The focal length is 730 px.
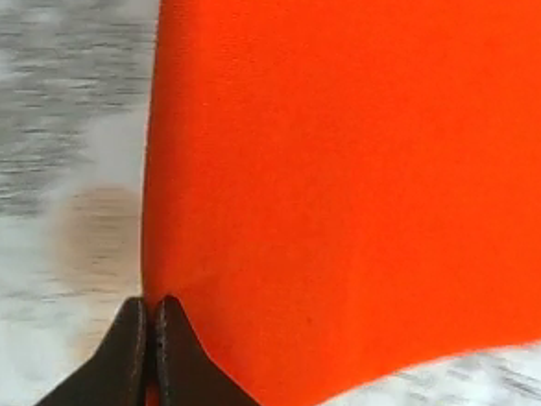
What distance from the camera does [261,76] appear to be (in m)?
0.22

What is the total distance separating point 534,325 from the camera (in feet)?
0.85

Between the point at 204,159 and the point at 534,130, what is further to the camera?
the point at 534,130

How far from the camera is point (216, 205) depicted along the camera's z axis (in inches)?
8.32

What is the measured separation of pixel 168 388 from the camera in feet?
0.31

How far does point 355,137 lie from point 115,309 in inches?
3.97

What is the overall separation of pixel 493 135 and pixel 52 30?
0.485ft

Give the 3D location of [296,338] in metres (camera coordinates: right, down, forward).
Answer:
(0.007, 0.042, 0.228)

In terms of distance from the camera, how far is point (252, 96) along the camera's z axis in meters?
0.22

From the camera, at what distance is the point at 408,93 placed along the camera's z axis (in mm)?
235

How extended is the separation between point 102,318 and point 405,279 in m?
0.10

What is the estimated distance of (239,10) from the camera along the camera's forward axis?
0.21m

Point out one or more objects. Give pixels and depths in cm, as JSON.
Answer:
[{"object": "orange-red cloth", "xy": [261, 296], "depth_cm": 22.0}]

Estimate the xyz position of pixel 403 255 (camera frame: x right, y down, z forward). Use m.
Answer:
(0.042, 0.017, 0.243)

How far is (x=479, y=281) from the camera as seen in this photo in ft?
0.83

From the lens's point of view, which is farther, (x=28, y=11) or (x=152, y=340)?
(x=28, y=11)

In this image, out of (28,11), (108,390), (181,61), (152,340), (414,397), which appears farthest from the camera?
(414,397)

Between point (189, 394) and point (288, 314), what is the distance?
0.13m
